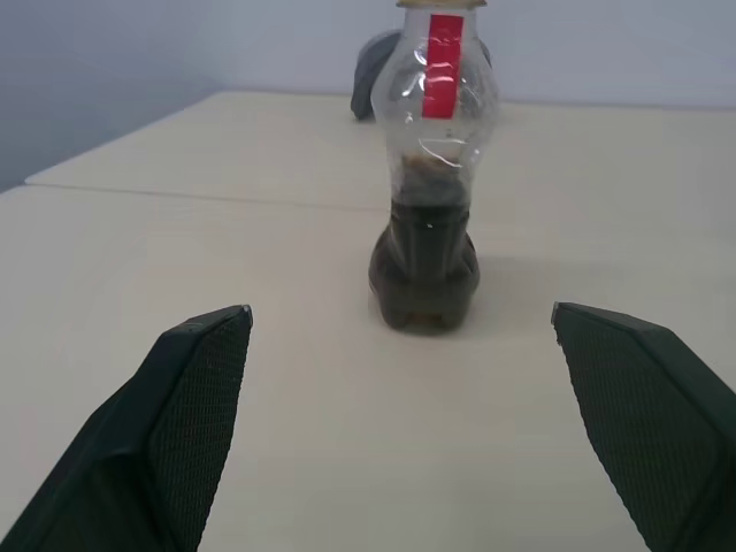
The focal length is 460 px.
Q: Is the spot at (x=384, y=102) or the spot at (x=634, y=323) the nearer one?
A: the spot at (x=634, y=323)
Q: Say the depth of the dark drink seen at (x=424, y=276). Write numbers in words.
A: twenty-one centimetres
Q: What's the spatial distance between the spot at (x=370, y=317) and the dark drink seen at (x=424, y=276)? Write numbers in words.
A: five centimetres
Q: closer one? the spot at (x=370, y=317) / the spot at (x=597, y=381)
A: the spot at (x=597, y=381)
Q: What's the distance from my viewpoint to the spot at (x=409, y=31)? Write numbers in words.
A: seventeen centimetres
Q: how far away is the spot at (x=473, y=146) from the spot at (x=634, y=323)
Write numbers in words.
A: twelve centimetres
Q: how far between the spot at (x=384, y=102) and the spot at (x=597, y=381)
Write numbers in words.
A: thirteen centimetres
